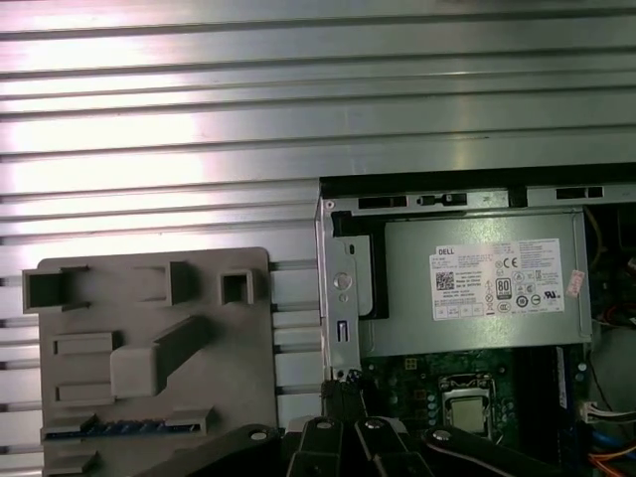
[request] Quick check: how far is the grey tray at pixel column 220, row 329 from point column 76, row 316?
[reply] about 5.4 in
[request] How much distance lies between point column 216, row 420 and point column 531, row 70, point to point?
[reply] about 18.2 in
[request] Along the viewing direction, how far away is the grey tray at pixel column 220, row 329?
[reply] about 14.6 in
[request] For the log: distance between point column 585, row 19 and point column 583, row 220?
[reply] about 11.6 in
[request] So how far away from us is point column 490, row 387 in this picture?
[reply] about 14.2 in
